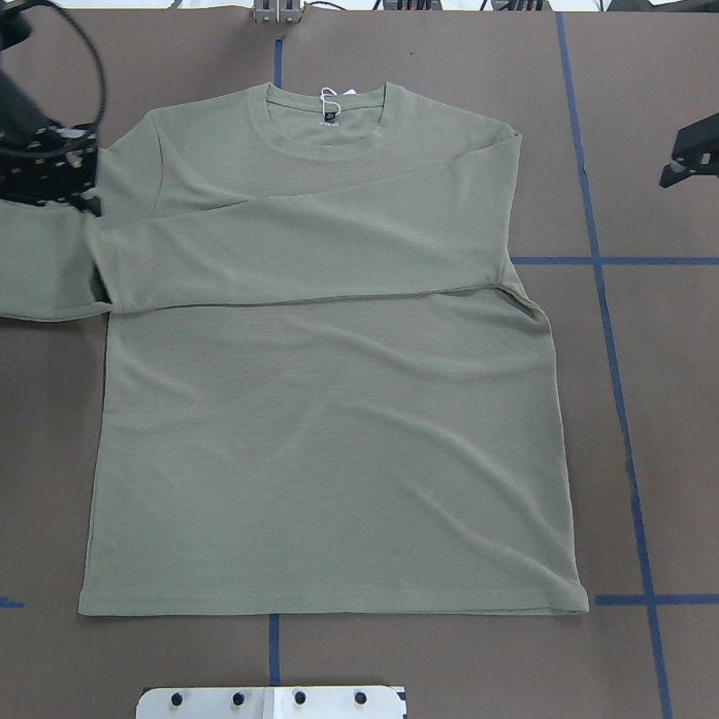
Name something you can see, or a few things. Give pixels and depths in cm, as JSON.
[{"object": "white shirt neck tag", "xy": [329, 108], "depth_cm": 97.5}]
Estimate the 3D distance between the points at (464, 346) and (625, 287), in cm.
22.2
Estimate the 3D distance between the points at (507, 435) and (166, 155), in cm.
55.1
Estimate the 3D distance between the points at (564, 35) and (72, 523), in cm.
92.7
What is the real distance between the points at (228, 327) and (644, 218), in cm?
55.0
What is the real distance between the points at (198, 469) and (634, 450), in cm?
49.4
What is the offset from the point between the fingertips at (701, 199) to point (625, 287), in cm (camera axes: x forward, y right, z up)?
21.6, 2.7, -6.4
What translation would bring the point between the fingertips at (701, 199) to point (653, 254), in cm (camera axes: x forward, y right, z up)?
22.8, 6.8, -2.2
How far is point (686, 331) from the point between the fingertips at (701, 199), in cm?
24.1
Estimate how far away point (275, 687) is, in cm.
71.0
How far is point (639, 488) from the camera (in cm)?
80.0
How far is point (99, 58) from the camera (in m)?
1.021
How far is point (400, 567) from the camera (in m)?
0.768
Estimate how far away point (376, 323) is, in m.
0.867
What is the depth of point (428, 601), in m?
0.756
